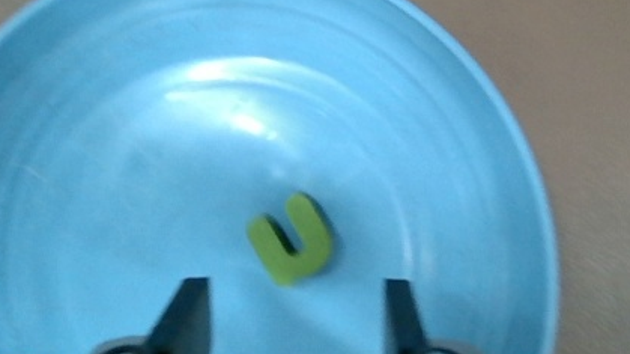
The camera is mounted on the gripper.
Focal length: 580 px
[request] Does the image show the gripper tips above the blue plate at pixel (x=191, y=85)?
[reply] No.
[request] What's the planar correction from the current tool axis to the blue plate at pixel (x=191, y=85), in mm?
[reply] Go 36 mm left and 68 mm up.
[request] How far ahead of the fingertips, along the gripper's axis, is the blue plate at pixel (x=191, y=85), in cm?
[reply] Roughly 3.5 cm ahead of the tips.
